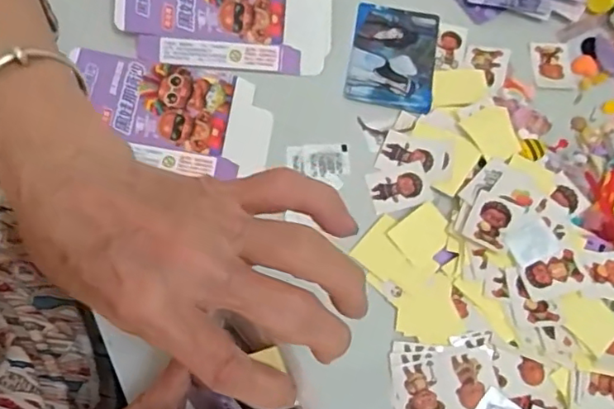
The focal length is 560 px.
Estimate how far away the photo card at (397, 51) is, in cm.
41.6
